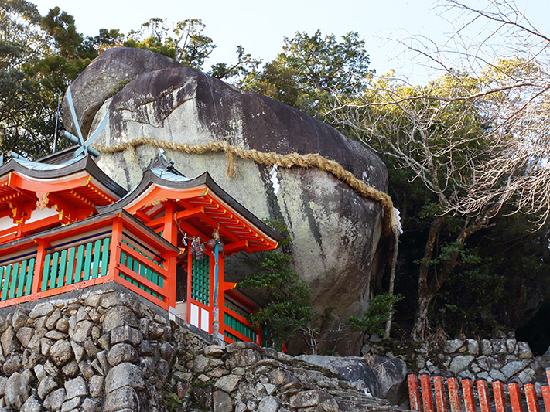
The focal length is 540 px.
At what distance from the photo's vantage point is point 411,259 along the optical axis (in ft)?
55.9

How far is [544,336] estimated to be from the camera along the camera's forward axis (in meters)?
17.6

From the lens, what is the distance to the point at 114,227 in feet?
25.8

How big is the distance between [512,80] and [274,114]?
873 centimetres

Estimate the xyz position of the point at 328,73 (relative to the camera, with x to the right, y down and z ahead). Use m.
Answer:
(2.26, -5.61, 23.05)

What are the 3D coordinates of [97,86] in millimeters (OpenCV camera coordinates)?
(-5492, -3717, 16702)

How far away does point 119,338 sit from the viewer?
7.02 m

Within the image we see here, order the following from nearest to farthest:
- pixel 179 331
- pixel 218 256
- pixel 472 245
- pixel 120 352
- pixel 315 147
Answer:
1. pixel 120 352
2. pixel 179 331
3. pixel 218 256
4. pixel 315 147
5. pixel 472 245

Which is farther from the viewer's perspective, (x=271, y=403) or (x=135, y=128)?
(x=135, y=128)

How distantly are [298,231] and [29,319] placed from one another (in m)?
6.84

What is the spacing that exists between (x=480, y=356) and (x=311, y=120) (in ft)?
23.6

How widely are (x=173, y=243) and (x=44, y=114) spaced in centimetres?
1407

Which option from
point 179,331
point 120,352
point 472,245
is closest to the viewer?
point 120,352

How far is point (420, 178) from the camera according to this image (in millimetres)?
16690

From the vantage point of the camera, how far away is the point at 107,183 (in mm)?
9915

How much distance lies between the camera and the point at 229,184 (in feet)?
44.2

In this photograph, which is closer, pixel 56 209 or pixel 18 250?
pixel 18 250

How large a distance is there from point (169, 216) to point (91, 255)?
1.64 meters

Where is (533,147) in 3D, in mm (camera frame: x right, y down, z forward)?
(2870, -654, 6088)

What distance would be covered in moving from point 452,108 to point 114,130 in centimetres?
1005

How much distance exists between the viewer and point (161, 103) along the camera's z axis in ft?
47.9

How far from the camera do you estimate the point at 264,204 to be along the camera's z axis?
43.7 ft

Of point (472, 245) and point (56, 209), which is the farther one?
point (472, 245)
